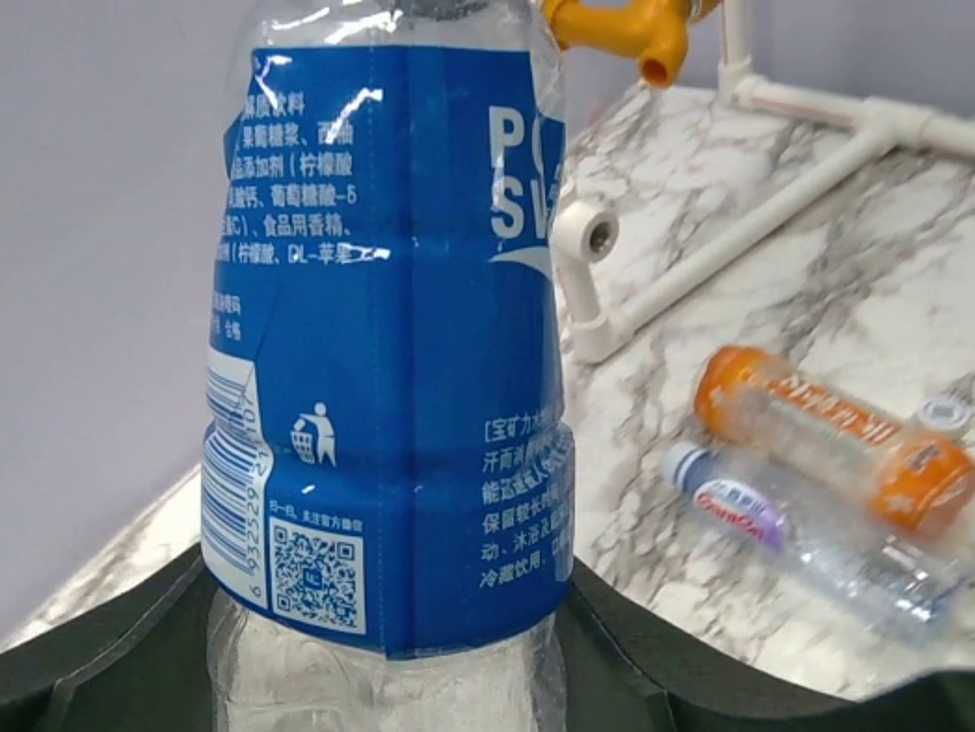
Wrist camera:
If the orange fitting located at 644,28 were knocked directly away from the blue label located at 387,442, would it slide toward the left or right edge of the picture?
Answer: right
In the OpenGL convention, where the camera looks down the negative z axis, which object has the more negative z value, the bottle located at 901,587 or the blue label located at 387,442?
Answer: the bottle
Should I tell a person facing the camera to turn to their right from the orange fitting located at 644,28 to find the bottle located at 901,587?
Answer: no
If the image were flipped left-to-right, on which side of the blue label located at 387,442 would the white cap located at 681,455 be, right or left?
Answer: left
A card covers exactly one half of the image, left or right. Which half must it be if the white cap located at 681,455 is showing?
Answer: left
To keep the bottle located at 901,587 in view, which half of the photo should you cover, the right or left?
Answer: left
